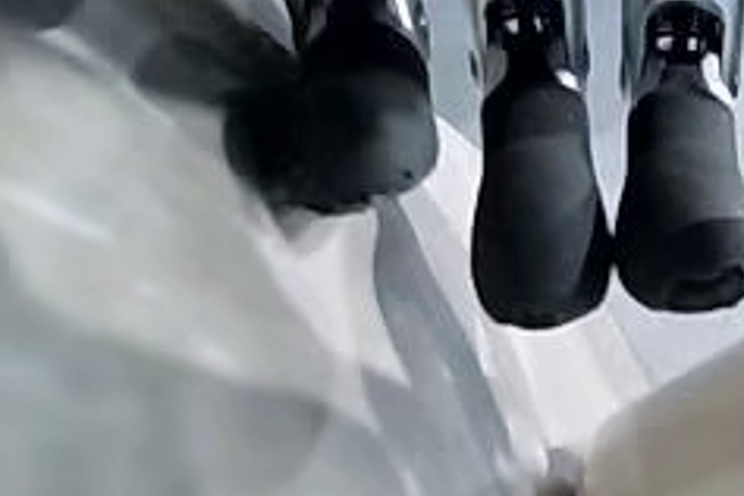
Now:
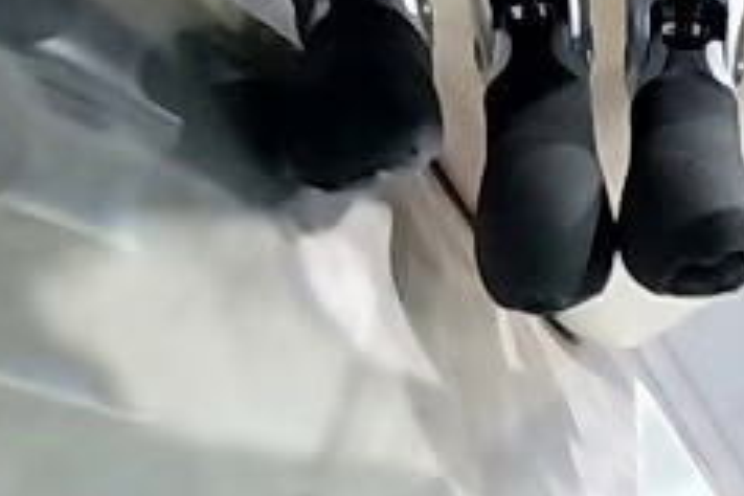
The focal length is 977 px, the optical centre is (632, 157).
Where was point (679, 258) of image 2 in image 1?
on the gripper
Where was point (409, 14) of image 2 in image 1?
on the gripper
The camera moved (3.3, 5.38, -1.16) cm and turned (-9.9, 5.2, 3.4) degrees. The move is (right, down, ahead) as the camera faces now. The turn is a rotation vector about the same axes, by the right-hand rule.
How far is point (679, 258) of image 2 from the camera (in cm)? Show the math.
Match in image 1: it moves with the camera, so can't triangulate
Depth ≈ 11.1 cm
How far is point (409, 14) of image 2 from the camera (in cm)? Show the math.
Match in image 1: it moves with the camera, so can't triangulate
Depth ≈ 13.7 cm
